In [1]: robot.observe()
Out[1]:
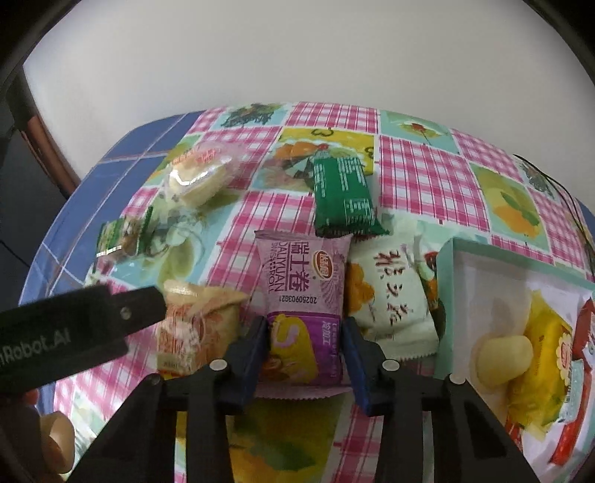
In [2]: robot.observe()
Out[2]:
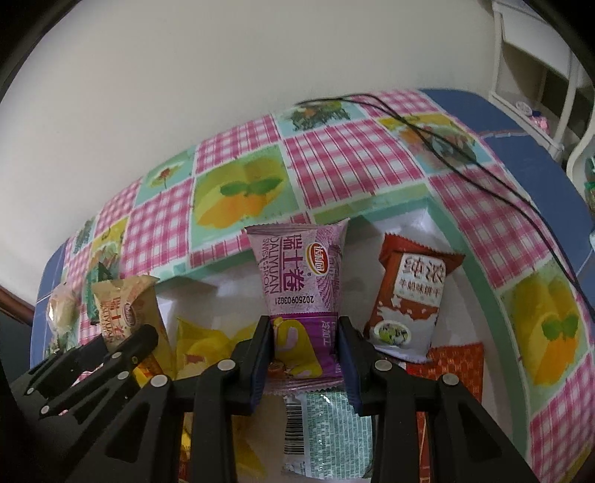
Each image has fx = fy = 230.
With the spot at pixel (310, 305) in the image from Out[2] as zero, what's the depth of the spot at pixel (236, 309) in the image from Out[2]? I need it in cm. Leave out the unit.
6.1
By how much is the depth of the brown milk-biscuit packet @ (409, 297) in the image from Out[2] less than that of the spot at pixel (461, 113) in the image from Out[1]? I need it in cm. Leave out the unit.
11.8
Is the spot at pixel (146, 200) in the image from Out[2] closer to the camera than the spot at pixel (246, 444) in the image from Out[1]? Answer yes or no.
No
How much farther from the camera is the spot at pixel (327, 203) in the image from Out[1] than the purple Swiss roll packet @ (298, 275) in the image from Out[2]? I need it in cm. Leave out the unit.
4.9
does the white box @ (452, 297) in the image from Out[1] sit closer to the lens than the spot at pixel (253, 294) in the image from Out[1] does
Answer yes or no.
Yes
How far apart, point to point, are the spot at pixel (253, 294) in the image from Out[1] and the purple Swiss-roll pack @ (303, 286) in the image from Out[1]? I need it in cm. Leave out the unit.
5.5
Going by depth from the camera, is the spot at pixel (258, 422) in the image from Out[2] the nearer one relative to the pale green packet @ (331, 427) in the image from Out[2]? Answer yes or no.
No
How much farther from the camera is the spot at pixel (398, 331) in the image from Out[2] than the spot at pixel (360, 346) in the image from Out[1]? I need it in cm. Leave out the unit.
2.3
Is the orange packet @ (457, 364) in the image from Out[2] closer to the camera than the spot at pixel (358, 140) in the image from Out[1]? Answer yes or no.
Yes
